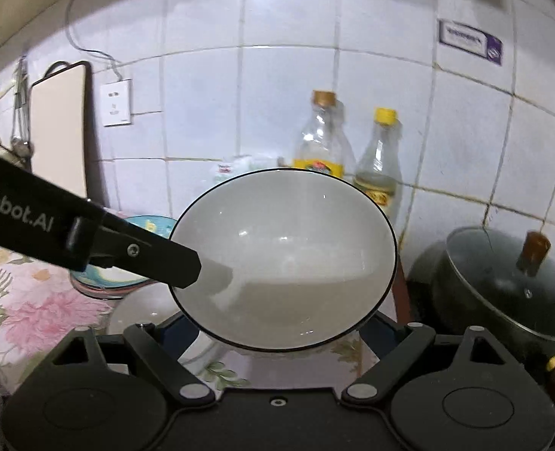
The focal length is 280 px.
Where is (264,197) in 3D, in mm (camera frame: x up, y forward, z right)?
(17, 177, -8)

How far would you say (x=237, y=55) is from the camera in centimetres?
40.4

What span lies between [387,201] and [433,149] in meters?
0.13

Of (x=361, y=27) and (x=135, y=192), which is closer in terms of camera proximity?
(x=361, y=27)

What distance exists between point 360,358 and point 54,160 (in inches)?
29.91

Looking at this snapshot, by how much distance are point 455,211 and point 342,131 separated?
243mm

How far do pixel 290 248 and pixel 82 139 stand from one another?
0.57 meters

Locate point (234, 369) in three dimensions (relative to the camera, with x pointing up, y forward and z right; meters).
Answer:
(-0.149, 0.266, -0.045)

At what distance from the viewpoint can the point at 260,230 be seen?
0.18 m

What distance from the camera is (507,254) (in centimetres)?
30.1

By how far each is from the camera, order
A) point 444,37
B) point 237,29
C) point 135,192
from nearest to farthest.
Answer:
point 444,37
point 237,29
point 135,192

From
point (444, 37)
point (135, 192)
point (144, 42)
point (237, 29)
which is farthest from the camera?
point (135, 192)

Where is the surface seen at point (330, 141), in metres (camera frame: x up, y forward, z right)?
(0.121, 0.391, 0.076)

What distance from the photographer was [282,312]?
144 millimetres

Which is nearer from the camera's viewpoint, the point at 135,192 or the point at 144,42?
the point at 144,42

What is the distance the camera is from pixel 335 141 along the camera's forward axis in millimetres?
391

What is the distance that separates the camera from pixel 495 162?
1.217 feet

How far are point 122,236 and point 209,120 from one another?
42.9 centimetres

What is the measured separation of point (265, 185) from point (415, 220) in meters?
0.38

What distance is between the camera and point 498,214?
40.5 centimetres

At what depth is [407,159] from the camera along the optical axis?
41.7 cm

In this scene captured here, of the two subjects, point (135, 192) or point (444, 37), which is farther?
point (135, 192)

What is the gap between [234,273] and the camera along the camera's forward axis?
0.529 feet
